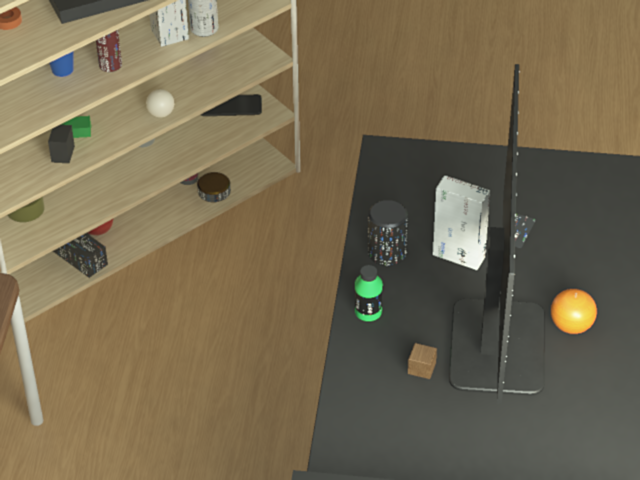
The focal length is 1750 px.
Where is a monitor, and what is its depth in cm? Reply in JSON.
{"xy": [483, 326], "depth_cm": 310.8}
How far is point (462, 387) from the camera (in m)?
3.107
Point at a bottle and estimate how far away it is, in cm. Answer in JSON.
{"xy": [368, 294], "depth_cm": 318.4}
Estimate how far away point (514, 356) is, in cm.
315.6
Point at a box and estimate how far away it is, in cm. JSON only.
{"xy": [461, 222], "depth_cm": 325.7}
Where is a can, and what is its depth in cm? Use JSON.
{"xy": [387, 232], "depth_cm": 326.5}
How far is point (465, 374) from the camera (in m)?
3.128
